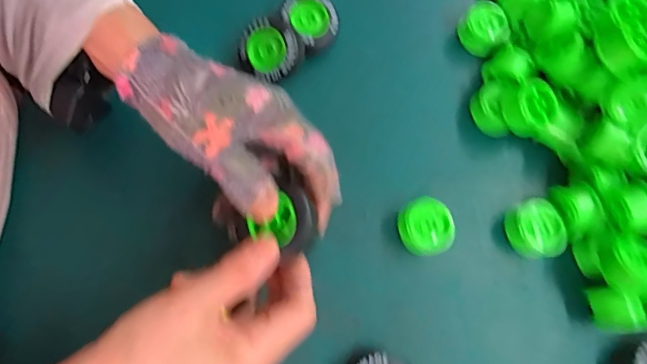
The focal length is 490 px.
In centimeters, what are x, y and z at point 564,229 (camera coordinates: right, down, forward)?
(17.0, 3.3, 37.5)

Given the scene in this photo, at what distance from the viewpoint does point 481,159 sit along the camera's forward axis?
411mm

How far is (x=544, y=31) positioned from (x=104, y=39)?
329 mm

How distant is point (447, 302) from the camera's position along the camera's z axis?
371mm

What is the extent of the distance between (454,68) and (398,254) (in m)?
0.170

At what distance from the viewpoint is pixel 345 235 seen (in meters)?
0.374

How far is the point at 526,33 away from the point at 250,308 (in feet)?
1.001

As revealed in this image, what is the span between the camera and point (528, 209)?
383mm

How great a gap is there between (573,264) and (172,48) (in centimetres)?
32.3

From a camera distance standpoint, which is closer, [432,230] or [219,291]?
[219,291]

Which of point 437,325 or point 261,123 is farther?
point 437,325

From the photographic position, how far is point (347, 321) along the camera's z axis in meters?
0.359

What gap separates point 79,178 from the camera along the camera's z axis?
0.358 metres

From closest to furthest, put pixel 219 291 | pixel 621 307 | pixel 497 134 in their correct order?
1. pixel 219 291
2. pixel 621 307
3. pixel 497 134

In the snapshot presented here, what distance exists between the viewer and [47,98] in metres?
0.305

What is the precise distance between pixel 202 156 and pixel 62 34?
118 mm

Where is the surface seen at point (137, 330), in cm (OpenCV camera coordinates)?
(-9.6, 7.6, 24.6)

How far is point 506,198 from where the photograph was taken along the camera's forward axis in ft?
1.314

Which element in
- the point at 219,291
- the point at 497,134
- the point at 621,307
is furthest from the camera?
the point at 497,134

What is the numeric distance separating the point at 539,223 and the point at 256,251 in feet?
0.701

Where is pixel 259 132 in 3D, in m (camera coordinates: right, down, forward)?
(-0.038, -0.029, 0.283)

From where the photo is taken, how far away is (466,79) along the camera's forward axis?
424mm
